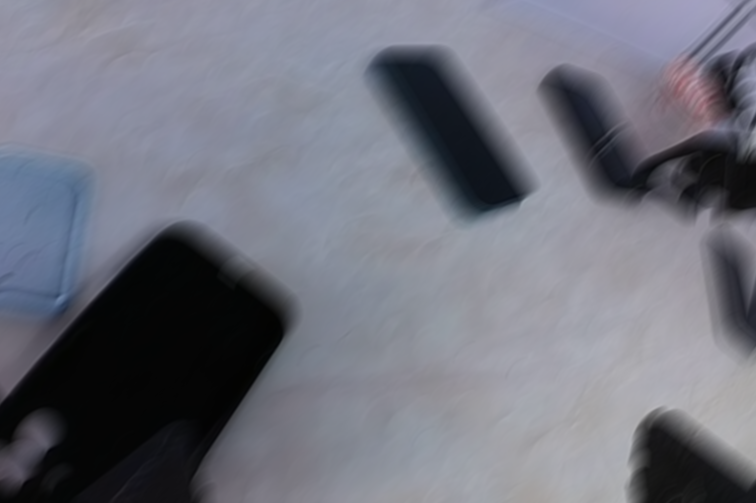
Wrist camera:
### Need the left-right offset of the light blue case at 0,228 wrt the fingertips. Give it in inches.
left by 7.3 inches

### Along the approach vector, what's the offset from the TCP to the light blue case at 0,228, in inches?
around 4.0 inches

